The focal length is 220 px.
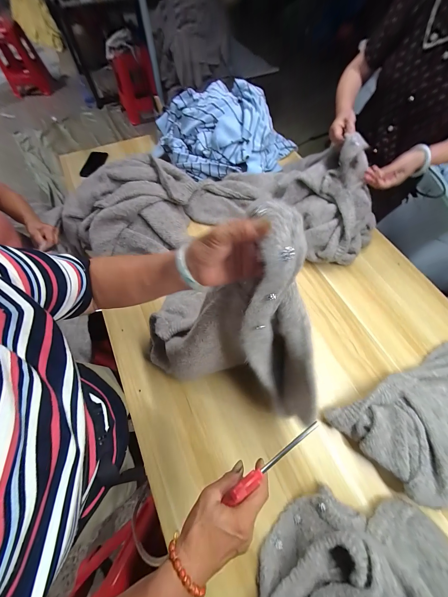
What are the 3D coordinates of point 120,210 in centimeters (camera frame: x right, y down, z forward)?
(-30.4, -25.8, 63.1)

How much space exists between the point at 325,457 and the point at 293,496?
11.5 centimetres

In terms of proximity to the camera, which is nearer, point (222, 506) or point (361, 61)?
point (222, 506)

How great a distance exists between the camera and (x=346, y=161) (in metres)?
0.612

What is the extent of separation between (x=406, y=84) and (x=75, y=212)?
1.027m

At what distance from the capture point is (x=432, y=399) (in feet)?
1.641

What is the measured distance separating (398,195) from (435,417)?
29.63 inches

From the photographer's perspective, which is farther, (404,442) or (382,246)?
(382,246)

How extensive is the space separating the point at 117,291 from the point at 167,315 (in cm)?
21.5

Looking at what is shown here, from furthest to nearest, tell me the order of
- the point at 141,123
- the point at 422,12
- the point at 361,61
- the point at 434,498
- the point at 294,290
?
the point at 141,123
the point at 361,61
the point at 422,12
the point at 434,498
the point at 294,290

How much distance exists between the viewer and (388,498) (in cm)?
46.8

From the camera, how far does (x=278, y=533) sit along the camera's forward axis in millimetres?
442

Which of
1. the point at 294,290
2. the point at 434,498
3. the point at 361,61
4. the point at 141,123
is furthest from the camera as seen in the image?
the point at 141,123

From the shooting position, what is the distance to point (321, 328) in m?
0.637

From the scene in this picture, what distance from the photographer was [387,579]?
350 millimetres

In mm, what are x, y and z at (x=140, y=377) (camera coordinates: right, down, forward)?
(-220, 210, 570)

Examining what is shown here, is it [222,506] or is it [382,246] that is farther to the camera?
[382,246]

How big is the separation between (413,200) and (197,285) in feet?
3.394

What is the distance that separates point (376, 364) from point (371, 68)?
91.1cm

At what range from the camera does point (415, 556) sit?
42.7cm

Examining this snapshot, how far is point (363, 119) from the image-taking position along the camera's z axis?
2.348 ft

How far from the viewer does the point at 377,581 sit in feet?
1.115

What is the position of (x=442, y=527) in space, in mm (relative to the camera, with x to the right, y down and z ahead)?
(440, 462, 434)
